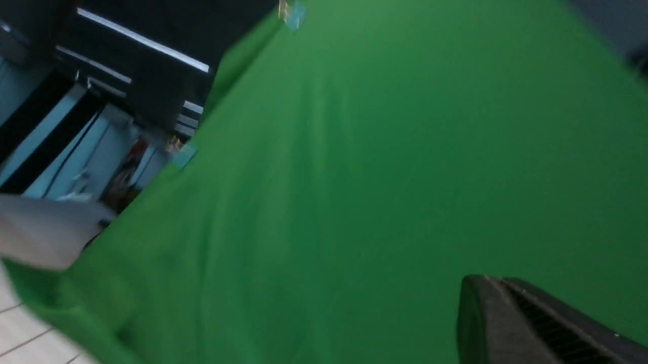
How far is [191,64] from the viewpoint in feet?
2.521

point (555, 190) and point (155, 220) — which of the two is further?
point (555, 190)

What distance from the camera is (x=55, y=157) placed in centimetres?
104.9

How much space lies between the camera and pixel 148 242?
0.643 m

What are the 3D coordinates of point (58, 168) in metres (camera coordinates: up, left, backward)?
(0.046, 0.619, -1.067)

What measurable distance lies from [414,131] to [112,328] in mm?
517

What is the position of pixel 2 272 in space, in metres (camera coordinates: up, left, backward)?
(-0.111, 0.422, -0.598)

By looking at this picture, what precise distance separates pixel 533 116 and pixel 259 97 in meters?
0.435

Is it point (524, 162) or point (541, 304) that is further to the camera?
point (524, 162)

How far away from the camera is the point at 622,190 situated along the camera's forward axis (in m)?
0.756

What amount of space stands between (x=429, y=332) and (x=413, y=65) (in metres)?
0.413

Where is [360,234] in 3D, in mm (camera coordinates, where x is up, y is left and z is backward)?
(-72, -54, -695)

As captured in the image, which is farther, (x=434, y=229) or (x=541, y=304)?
(x=434, y=229)

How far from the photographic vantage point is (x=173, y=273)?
0.643m

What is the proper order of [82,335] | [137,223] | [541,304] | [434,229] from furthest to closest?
[434,229], [137,223], [82,335], [541,304]

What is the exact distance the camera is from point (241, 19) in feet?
2.489

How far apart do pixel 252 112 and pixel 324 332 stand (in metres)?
0.343

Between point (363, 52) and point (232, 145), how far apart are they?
247 millimetres

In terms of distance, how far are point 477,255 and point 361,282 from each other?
18.9 centimetres

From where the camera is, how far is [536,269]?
0.730 m

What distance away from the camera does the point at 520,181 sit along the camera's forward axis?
73.4 cm

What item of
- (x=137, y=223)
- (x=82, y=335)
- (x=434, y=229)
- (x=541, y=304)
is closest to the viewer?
(x=541, y=304)

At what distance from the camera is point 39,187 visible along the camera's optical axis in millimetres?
1042
